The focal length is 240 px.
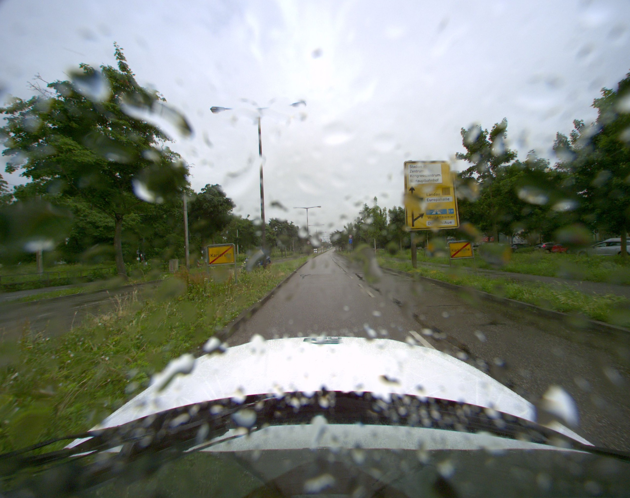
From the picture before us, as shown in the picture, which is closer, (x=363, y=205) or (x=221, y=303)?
(x=221, y=303)

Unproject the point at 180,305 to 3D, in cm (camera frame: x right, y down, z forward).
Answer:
(-328, 135, 555)

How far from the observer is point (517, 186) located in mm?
12147

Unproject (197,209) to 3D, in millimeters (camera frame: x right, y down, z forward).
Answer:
(-12851, -3985, 24875)

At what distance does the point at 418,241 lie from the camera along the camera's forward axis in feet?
33.3

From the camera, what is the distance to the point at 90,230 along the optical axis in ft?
92.5

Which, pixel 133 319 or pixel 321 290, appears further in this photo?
pixel 321 290

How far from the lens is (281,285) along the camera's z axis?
9899 millimetres

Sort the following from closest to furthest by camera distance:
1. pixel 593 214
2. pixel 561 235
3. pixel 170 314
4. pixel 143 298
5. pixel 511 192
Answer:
pixel 170 314, pixel 143 298, pixel 511 192, pixel 593 214, pixel 561 235

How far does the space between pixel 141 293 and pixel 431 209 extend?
14.5 metres

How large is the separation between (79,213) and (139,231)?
6751 mm

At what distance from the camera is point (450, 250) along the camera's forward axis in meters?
9.59

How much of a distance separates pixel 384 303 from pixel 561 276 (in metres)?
8.72

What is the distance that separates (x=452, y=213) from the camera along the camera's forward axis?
14.1 meters

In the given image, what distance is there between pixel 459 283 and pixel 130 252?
44071mm

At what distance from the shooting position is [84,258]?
101 ft

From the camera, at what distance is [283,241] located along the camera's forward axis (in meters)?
72.7

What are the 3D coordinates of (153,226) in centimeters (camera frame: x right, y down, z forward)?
(-2683, -347, 3820)

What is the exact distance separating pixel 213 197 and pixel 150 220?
981 inches

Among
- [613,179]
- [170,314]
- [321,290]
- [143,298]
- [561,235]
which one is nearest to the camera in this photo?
[170,314]

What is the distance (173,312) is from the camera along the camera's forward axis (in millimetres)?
4298

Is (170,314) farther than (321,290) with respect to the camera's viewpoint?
No

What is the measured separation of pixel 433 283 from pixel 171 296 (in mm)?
9291
